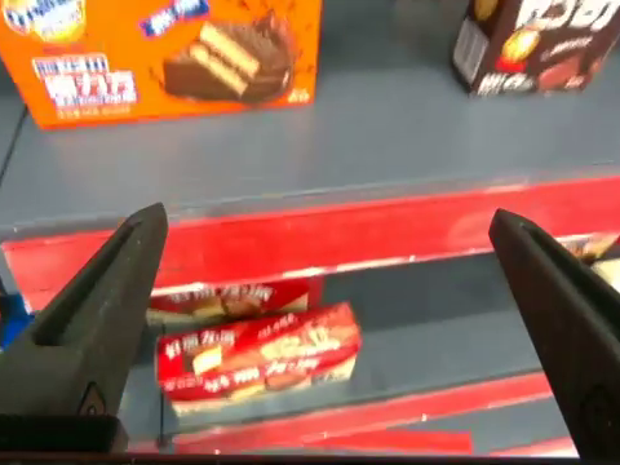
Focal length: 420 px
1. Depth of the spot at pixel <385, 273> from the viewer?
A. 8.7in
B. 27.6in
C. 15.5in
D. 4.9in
B
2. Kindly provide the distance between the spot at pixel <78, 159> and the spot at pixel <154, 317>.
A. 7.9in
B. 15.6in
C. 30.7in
B
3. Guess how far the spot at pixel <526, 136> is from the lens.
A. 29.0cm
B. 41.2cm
A
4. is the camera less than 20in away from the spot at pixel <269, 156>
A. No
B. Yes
B
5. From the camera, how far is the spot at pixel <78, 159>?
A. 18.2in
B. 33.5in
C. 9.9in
C
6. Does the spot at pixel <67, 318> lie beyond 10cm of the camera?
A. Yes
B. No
B
